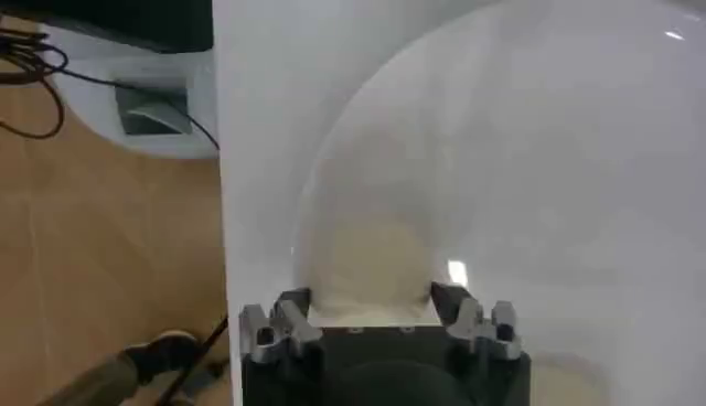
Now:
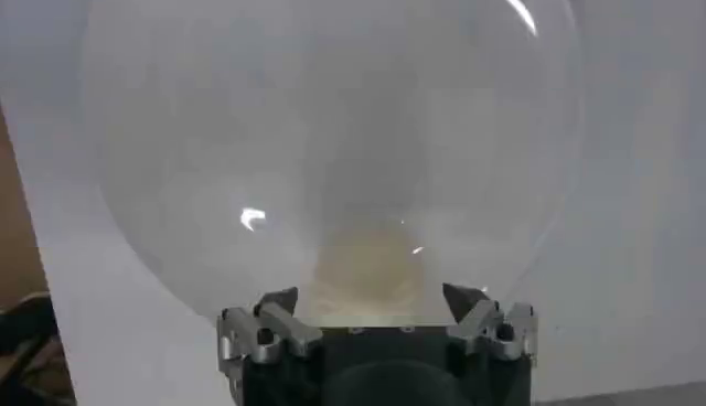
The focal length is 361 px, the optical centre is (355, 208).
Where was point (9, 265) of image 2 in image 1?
[157, 303]
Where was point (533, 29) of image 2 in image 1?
out of view
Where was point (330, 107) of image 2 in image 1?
[519, 235]
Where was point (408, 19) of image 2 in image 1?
[613, 149]
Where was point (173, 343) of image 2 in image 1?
out of view
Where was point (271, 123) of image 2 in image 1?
[457, 248]
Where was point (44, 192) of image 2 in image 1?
[244, 296]
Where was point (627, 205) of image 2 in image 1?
out of view
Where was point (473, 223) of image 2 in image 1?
[687, 371]
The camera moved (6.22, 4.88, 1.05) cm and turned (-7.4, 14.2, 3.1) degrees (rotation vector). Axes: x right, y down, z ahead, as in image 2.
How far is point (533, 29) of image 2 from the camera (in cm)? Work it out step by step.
Same point in image 1: out of view, so can't triangulate
Depth ≈ 23.4 cm
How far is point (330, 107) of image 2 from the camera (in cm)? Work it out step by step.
Same point in image 1: (519, 235)
Lens distortion: small
Corrected for the turn = (519, 235) rotated by (7.4, -14.2, -3.1) degrees = (420, 182)
Parallax in x = 420 - 330 = 90 px
Pixels from centre = 420 - 355 = 65 px
Depth = (focal length × move right - pixels from centre × move ahead) / parallax = (361 × 6.22 - 65 × 1.05) / 90 = (2245.42 - 68.25) / 90 = 2177.17 / 90 = 24.2 cm
